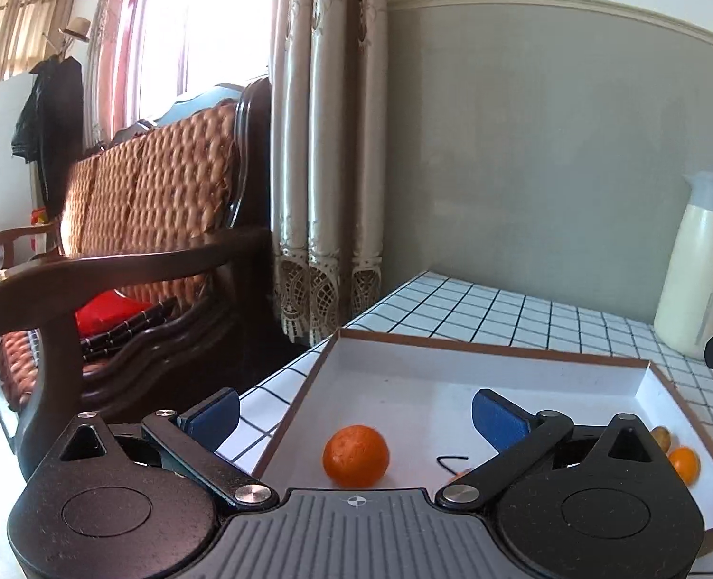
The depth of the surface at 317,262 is 23.7in.
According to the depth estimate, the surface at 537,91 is 18.4in from the camera.
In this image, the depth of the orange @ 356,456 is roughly 7.6in.
